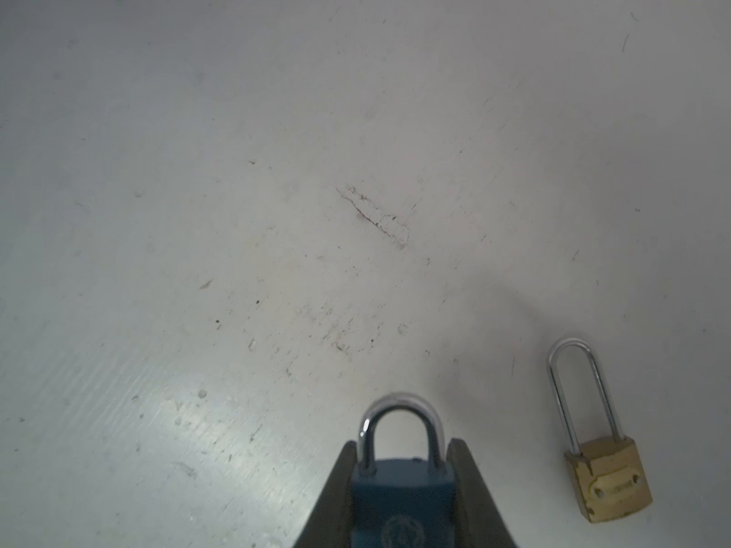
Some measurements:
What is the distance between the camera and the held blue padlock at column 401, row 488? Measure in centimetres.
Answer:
around 6.9 centimetres
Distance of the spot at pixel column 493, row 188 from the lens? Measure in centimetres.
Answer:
around 14.6 centimetres
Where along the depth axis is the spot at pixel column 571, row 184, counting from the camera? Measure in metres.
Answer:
around 0.142 metres
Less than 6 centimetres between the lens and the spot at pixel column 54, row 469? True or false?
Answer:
false
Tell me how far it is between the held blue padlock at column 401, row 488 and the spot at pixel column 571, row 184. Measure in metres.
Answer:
around 0.148 metres
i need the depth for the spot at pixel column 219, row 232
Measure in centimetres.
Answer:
around 15.6 centimetres
